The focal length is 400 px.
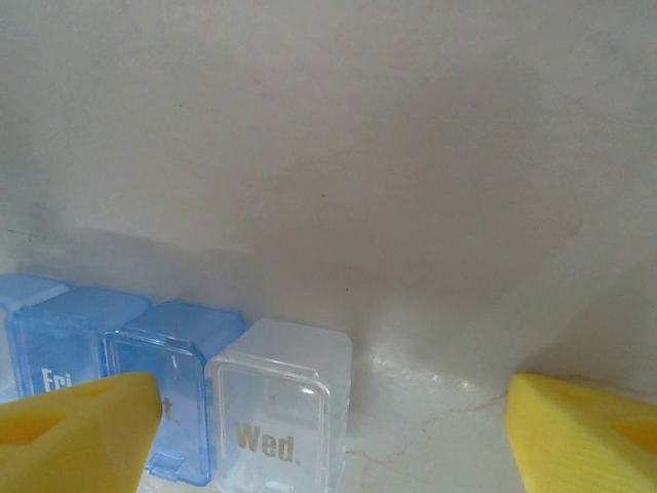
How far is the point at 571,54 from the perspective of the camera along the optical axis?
7.0 centimetres

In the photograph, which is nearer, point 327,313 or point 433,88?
point 433,88

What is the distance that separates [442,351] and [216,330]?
0.177ft

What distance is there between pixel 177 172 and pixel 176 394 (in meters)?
0.054

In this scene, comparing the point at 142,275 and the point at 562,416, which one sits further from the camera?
the point at 142,275

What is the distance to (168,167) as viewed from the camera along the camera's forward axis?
0.328 ft

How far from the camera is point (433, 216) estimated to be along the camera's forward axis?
85 millimetres

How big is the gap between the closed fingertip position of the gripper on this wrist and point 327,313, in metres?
0.018

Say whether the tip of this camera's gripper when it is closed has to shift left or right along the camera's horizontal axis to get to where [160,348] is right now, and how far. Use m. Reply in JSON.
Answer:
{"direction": "left", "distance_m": 0.039}

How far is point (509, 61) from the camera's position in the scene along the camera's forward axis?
0.073 m

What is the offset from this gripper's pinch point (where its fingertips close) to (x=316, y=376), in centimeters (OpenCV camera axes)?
(-0.3, -0.6, -1.0)

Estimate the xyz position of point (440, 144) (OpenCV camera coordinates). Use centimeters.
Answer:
(2.3, -2.0, 8.1)

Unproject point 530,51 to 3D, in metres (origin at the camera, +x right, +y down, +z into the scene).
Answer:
(0.037, -0.035, 0.072)

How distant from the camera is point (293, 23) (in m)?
0.082

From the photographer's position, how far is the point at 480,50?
74mm

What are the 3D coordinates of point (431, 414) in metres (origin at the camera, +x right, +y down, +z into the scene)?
(0.026, 0.041, 0.098)

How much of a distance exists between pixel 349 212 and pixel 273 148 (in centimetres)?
2.2

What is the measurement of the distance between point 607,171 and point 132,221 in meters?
0.109

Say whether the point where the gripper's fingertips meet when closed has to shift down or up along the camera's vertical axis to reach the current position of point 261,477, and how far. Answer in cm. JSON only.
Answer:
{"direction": "down", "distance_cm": 2.1}

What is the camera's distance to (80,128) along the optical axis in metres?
0.105

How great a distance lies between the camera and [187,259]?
106 mm

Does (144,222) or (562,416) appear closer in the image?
(562,416)

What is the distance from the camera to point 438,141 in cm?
8.1

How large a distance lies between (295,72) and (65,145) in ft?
0.224
